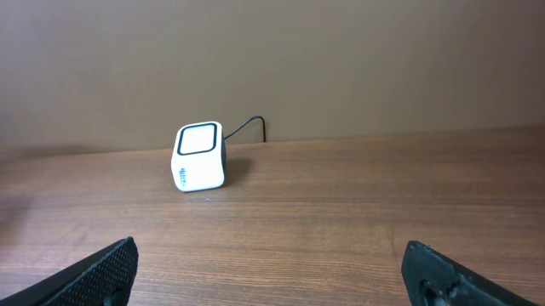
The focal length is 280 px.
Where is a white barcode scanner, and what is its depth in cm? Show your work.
Pixel: (197, 162)
Endpoints: (172, 156), (225, 156)
Apparent size = 225 - 172 = 53 px
Actual size: about 9.3 cm
Distance = focal length * actual size / apparent size = 280 * 9.3 / 53 = 49.1 cm
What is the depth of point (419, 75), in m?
0.532
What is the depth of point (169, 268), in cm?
34.0
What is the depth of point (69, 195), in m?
0.551
